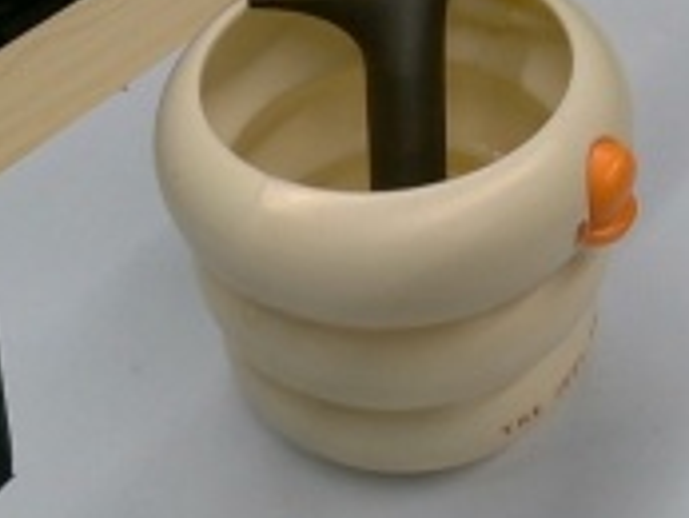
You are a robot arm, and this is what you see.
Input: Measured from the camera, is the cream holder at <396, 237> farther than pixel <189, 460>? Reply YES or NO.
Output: NO
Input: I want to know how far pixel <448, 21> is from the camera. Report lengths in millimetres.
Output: Maybe 219 millimetres.
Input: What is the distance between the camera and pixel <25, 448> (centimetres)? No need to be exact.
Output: It's roughly 25 centimetres from the lens.
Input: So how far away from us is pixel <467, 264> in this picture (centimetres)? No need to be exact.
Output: Roughly 16 centimetres.
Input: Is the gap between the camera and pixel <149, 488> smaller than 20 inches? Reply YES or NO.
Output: YES
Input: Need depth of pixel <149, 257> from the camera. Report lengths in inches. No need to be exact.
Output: I'd estimate 11 inches.
